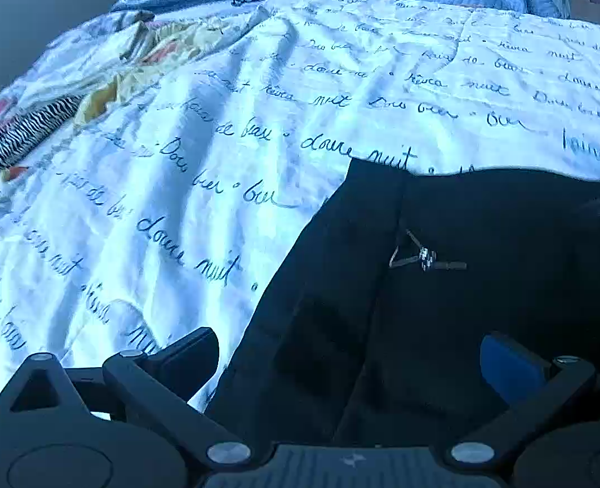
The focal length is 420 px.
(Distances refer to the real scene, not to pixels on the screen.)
What's the length of the vector from pixel (573, 144) to pixel (304, 50)? Answer: 0.346 meters
Determine whether pixel (573, 144) is located at a distance greater than 0.53 meters from the camera. Answer: no
dist pixel (203, 7) to pixel (551, 392)? Answer: 1.190 meters
